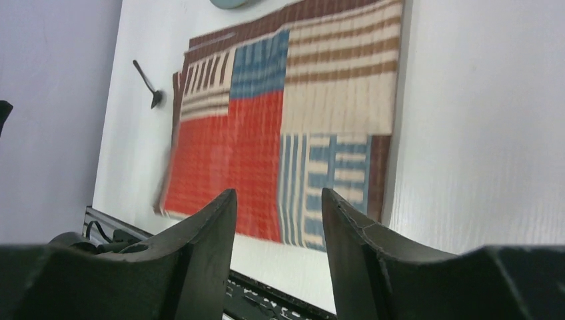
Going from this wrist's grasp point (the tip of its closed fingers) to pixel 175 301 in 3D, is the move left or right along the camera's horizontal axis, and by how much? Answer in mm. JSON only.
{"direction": "left", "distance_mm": 22}

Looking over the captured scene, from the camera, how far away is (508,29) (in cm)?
23.4

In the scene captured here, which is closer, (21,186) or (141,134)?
(141,134)

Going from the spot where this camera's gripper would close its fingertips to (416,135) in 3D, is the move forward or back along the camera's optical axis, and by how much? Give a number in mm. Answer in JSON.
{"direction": "forward", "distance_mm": 121}

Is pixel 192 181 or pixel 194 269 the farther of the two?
pixel 192 181

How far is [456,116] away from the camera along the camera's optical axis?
0.25 meters

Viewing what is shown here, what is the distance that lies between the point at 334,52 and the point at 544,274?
335 mm

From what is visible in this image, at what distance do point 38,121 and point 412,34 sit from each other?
32.42 inches

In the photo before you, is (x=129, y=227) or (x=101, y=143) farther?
(x=101, y=143)

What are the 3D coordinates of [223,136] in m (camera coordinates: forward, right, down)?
(0.441, -0.088, -0.038)

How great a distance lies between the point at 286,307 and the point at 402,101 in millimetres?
265

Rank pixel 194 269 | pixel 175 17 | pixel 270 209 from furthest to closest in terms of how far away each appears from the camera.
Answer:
pixel 175 17, pixel 270 209, pixel 194 269

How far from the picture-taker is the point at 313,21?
35.9 cm

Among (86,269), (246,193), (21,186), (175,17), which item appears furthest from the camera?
(21,186)

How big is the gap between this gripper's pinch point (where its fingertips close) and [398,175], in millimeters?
171

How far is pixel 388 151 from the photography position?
27.9 cm

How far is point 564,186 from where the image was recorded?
0.20 meters

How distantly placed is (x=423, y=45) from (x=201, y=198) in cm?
36.4

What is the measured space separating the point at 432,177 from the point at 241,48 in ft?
1.07

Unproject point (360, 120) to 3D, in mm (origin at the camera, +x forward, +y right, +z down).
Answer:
(301, 83, -43)

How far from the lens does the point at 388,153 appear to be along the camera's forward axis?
279 mm

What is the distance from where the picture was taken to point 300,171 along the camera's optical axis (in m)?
0.34

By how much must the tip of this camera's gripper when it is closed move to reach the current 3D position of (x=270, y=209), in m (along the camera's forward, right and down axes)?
(0.217, -0.012, 0.045)

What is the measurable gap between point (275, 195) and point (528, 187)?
0.24 metres

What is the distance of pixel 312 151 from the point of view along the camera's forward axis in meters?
0.33

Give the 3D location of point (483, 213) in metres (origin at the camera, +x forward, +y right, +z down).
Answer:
(0.232, 0.164, 0.043)

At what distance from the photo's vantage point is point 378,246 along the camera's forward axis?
0.08 metres
